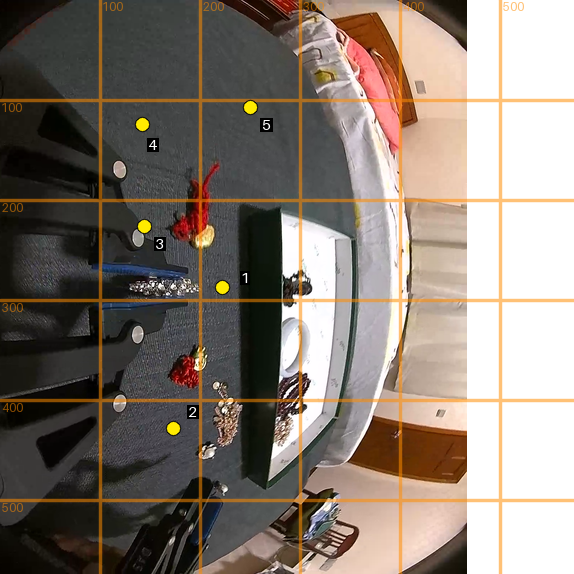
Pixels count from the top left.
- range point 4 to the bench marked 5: 13.7cm
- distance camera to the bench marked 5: 18.6cm
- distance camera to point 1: 17.6cm
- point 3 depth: 12.9cm
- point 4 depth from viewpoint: 11.6cm
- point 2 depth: 14.8cm
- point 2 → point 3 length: 15.3cm
